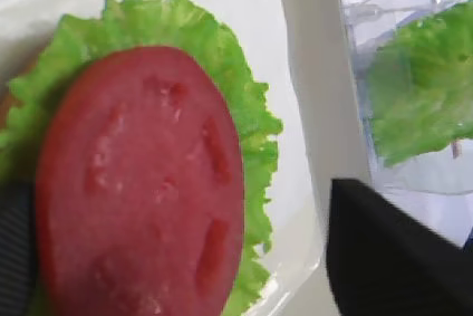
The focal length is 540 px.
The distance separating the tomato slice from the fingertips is 2.3cm.
